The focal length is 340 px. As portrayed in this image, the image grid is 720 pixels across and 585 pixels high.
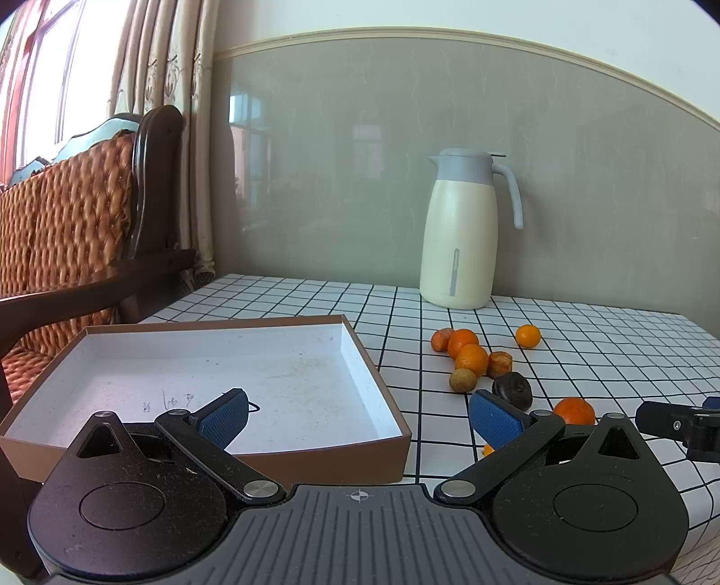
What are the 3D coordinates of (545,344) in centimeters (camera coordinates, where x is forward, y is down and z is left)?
(43.6, 5.0, -27.2)

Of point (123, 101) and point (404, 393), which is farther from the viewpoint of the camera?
point (123, 101)

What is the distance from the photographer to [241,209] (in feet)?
2.324

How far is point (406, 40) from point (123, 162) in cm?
64.6

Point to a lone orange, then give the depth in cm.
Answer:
(528, 335), 41.3 cm

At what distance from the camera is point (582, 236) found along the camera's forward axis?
0.595 metres

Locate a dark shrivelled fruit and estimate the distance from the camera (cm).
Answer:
[513,390], 28.6 cm

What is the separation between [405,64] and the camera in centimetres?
55.1

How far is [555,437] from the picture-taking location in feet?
0.254

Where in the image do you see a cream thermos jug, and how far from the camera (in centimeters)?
[459,234], 51.4 centimeters

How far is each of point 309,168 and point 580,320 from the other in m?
0.615

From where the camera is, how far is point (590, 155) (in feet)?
1.754

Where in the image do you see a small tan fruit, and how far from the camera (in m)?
(462, 380), 0.318 m

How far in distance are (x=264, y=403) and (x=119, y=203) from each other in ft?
1.835

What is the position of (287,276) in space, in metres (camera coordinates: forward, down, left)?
(0.741, -0.075, 0.160)

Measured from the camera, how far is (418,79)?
21.95 inches

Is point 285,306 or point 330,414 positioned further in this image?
point 285,306

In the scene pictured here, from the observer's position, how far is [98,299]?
16.13 inches

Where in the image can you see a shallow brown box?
[315,459]

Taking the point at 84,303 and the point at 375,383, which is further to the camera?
the point at 84,303

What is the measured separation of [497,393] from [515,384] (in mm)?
21

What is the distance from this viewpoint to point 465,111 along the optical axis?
56.4cm

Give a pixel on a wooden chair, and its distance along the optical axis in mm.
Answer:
(90, 216), 543 mm
